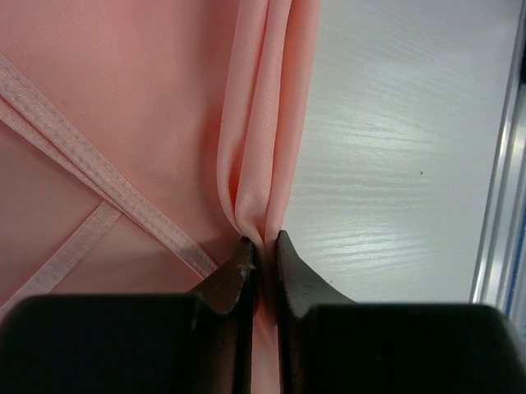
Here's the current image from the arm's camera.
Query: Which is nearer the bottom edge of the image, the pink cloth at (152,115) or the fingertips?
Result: The fingertips
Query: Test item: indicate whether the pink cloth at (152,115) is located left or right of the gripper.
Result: Left
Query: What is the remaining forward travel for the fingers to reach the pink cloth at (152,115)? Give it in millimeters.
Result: 23 mm
